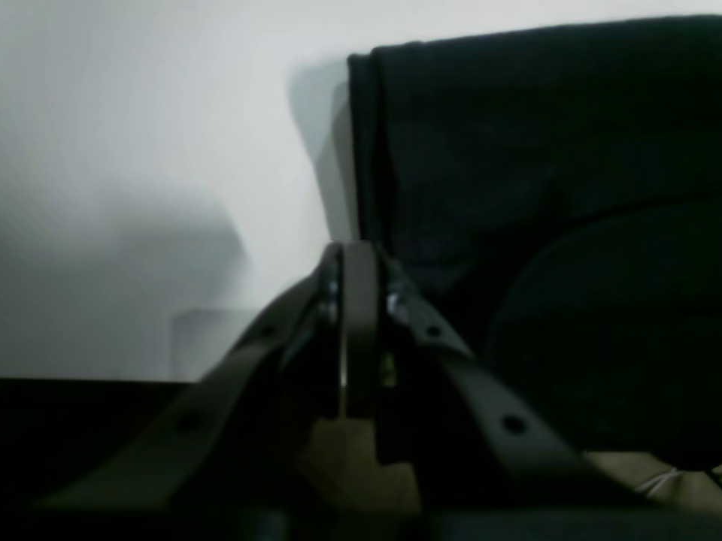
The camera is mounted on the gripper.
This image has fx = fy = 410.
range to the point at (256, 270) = 181mm
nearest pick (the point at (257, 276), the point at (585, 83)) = the point at (585, 83)
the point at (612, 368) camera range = 160mm
